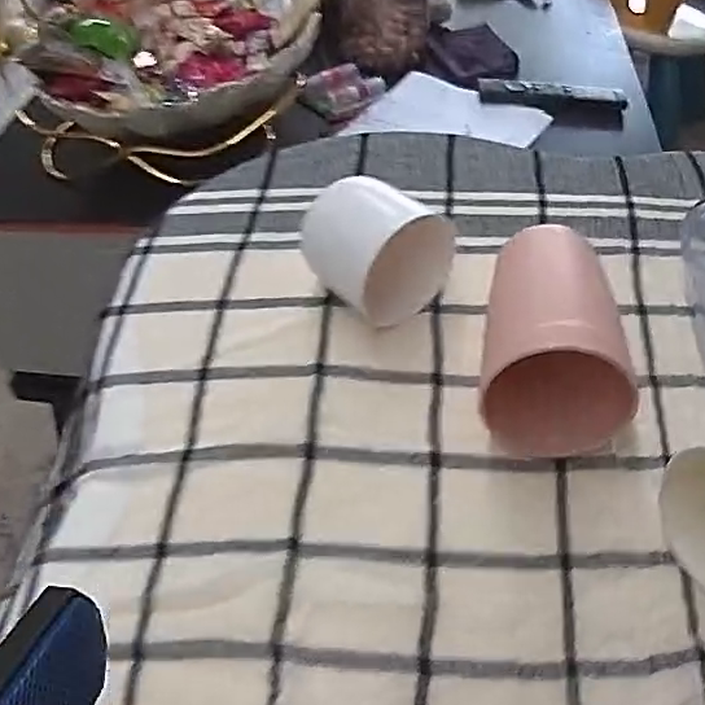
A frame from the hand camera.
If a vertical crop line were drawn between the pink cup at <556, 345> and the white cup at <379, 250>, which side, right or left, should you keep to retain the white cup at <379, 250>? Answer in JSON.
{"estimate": "left"}
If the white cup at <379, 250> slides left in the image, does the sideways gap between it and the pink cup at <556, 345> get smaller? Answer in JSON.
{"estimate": "no"}
